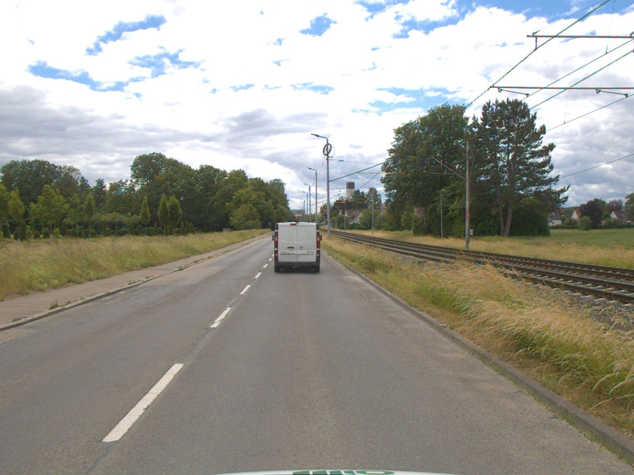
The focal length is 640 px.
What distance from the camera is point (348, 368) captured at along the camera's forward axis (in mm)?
7553

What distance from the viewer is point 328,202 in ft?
174

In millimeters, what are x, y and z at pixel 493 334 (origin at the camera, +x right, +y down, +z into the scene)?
(2421, 1277, 8829)

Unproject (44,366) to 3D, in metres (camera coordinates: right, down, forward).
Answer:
(-3.37, 1.52, 7.87)

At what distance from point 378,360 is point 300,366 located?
113 cm

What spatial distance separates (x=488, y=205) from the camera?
3003 inches

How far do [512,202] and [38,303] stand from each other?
65.9 metres

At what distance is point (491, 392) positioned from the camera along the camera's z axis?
21.1ft

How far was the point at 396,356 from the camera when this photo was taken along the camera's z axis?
8.36 metres

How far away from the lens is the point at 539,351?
24.9 ft

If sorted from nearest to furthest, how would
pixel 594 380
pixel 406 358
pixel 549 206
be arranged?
pixel 594 380 < pixel 406 358 < pixel 549 206

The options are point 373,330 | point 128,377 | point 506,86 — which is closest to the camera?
point 128,377

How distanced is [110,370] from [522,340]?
16.2 ft

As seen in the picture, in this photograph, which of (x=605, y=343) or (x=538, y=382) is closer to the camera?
(x=605, y=343)

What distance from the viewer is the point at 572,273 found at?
22841mm

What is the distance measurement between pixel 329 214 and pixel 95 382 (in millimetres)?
46410

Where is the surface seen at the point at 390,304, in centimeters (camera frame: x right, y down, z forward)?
(165, 145, 1443)

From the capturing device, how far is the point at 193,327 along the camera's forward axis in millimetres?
10817

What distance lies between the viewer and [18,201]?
5567 cm

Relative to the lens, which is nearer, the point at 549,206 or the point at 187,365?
the point at 187,365

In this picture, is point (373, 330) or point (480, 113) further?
point (480, 113)

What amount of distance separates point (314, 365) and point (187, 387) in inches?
68.9

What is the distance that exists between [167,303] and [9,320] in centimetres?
374
